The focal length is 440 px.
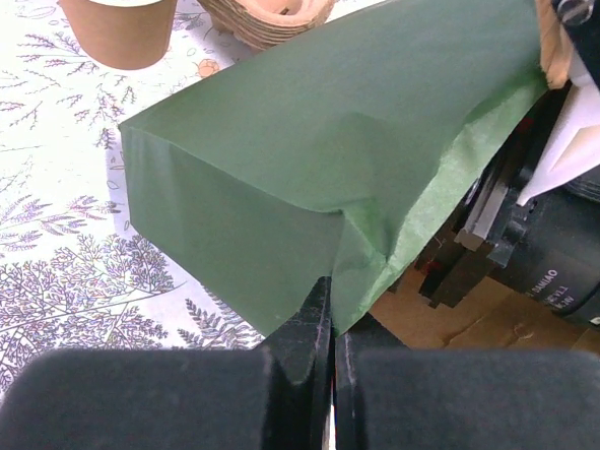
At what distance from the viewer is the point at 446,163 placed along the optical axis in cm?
10.3

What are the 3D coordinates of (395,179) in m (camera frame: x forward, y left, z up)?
(0.111, -0.025, 0.012)

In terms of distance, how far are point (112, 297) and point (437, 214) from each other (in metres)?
0.259

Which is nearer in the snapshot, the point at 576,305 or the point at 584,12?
the point at 584,12

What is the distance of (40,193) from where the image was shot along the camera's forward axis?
31.1cm

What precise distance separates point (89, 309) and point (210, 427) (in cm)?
29.9

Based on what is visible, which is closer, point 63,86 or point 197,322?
point 197,322

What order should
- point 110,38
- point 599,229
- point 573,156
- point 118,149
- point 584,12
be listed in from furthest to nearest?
point 118,149 → point 110,38 → point 599,229 → point 573,156 → point 584,12

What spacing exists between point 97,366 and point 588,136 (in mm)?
114

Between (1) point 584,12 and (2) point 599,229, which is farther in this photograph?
(2) point 599,229

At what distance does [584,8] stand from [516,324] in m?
0.139

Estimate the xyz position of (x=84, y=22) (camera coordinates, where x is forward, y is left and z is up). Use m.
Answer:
(0.295, 0.138, 0.131)

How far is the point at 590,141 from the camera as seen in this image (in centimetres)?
10.0

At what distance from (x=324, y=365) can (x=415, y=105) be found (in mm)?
82

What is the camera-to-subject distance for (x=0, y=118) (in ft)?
1.050

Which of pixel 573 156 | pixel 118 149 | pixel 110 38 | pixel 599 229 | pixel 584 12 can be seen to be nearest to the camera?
pixel 584 12

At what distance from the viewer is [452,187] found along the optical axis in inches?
4.09

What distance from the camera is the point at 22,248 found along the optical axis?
298 mm

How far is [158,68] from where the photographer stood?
0.362 meters

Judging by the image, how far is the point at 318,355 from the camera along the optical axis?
0.081 metres

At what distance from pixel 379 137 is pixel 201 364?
0.332 feet

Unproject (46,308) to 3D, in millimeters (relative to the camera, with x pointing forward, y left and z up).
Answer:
(291, 160, -53)

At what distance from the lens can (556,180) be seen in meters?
0.111
